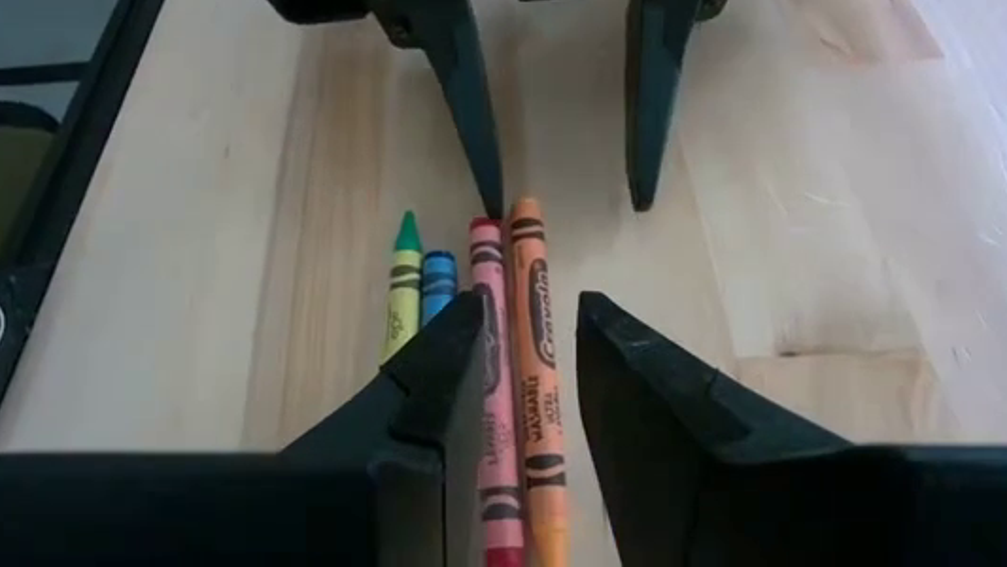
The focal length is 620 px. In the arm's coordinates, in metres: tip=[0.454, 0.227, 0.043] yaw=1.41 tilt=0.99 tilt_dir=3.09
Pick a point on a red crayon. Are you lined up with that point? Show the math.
Red crayon: pixel (497, 465)
Where the gripper would land if lowered vertically: (551, 400)
Gap right in the picture ≈ -0.012 m
Gap up in the picture ≈ -0.013 m
Picture right, in the arm's axes = (cos(yaw), sin(yaw)) = (cos(1.41), sin(1.41)) = (0.160, 0.987)
Picture up, in the arm's axes = (-sin(yaw), cos(yaw)) = (-0.987, 0.160)
Move = gap right × picture right + gap up × picture up = -0.012 × (0.160, 0.987) + (-0.013) × (-0.987, 0.160) = (0.011, -0.014) m
Target = tip + move = (0.454, 0.227) + (0.011, -0.014) = (0.465, 0.213) m
Distance to move = √(0.011² + (-0.014)²) = 0.018 m
Lined up (within 0.02 m)? 0.018 < 0.02, so yes
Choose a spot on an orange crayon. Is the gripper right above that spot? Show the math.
Orange crayon: pixel (528, 229)
Where the gripper would land if lowered vertically: (551, 400)
Gap right in the picture ≈ -0.004 m
Gap up in the picture ≈ 0.047 m
Picture right, in the arm's axes = (cos(yaw), sin(yaw)) = (cos(1.41), sin(1.41)) = (0.160, 0.987)
Picture up, in the arm's axes = (-sin(yaw), cos(yaw)) = (-0.987, 0.160)
Move = gap right × picture right + gap up × picture up = -0.004 × (0.160, 0.987) + 0.047 × (-0.987, 0.160) = (-0.047, 0.004) m
Target = tip + move = (0.454, 0.227) + (-0.047, 0.004) = (0.407, 0.231) m
Distance to move = √((-0.047)² + 0.004²) = 0.047 m
Lined up (within 0.02 m)? 0.047 ≥ 0.02, so no
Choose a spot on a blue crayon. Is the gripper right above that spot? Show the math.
Blue crayon: pixel (439, 271)
Where the gripper would land if lowered vertically: (551, 400)
Gap right in the picture ≈ -0.027 m
Gap up in the picture ≈ 0.035 m
Picture right, in the arm's axes = (cos(yaw), sin(yaw)) = (cos(1.41), sin(1.41)) = (0.160, 0.987)
Picture up, in the arm's axes = (-sin(yaw), cos(yaw)) = (-0.987, 0.160)
Move = gap right × picture right + gap up × picture up = -0.027 × (0.160, 0.987) + 0.035 × (-0.987, 0.160) = (-0.039, -0.021) m
Target = tip + move = (0.454, 0.227) + (-0.039, -0.021) = (0.415, 0.206) m
Distance to move = √((-0.039)² + (-0.021)²) = 0.044 m
Lined up (within 0.02 m)? 0.044 ≥ 0.02, so no
